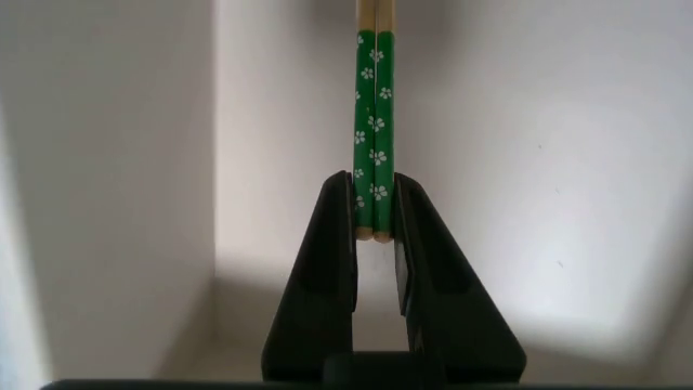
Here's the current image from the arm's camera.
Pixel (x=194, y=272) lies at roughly 26.0cm from the camera.
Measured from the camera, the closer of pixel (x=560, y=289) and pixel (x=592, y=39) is pixel (x=592, y=39).
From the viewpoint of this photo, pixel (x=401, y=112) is 20.7cm away.
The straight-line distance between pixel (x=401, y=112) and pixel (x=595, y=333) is 20.1cm.
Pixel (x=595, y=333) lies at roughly 23.9cm from the camera.
